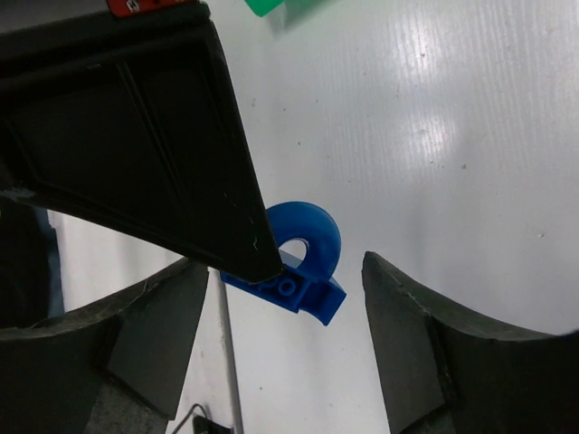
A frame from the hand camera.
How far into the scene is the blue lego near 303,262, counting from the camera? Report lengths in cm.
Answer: 13.4 centimeters
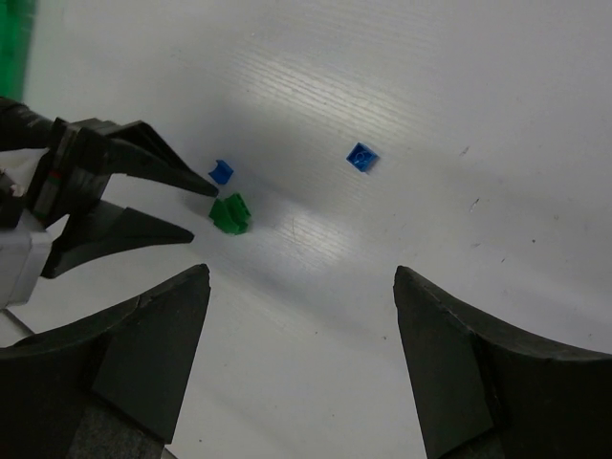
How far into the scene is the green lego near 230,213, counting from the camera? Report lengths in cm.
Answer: 33.0 centimeters
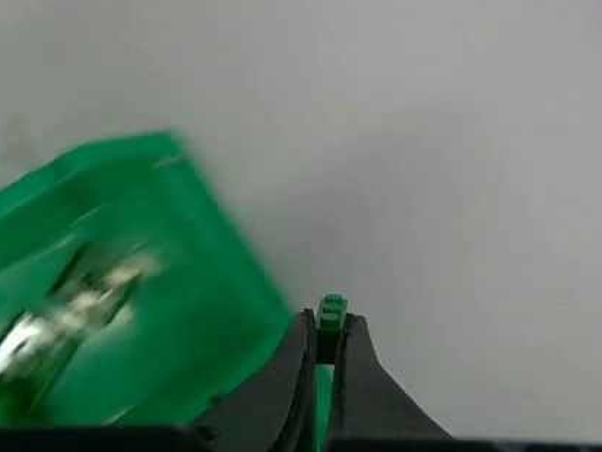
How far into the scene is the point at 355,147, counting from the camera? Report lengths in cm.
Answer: 35.0 centimeters
